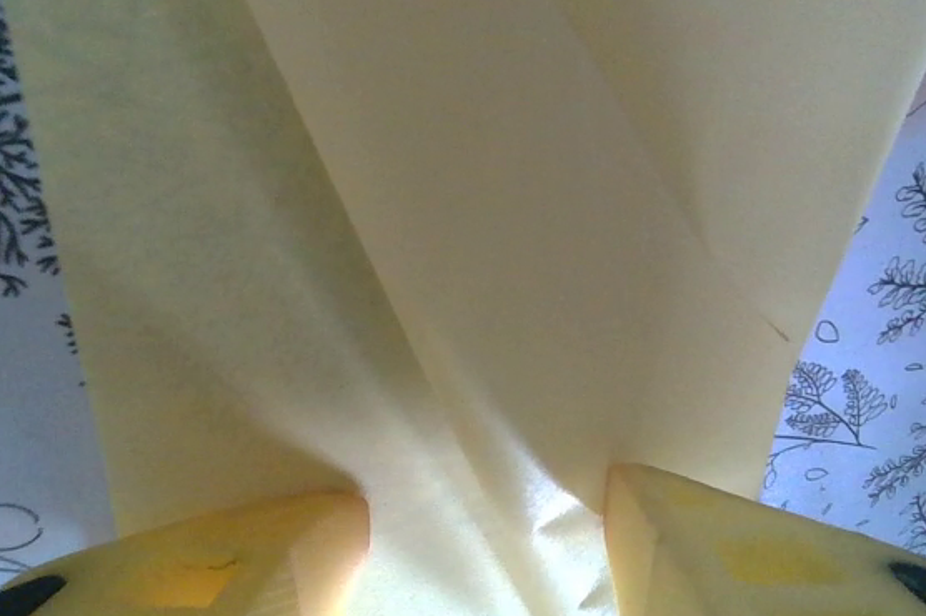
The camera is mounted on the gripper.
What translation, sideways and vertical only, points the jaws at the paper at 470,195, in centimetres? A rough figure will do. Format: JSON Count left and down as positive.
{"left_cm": 0, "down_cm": -5}
